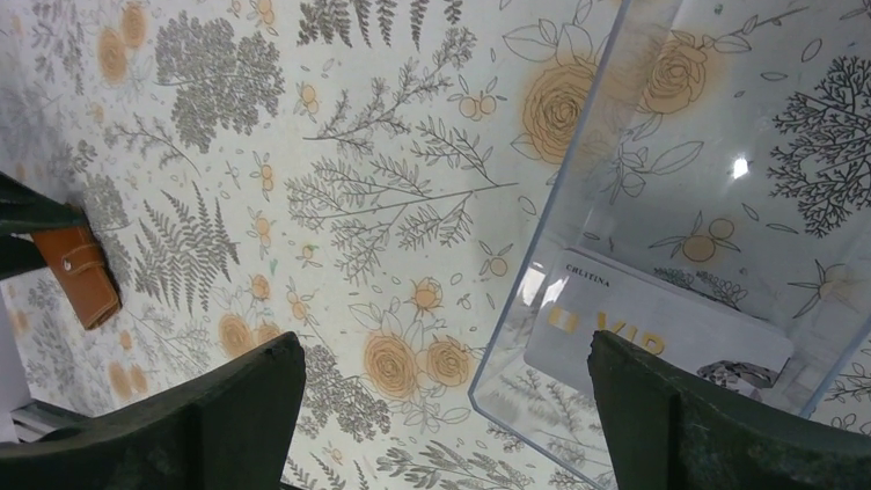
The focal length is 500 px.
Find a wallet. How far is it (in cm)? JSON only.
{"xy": [67, 246], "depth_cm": 45.3}
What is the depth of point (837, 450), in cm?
6.2
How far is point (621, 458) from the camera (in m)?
0.126
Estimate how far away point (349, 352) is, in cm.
31.4
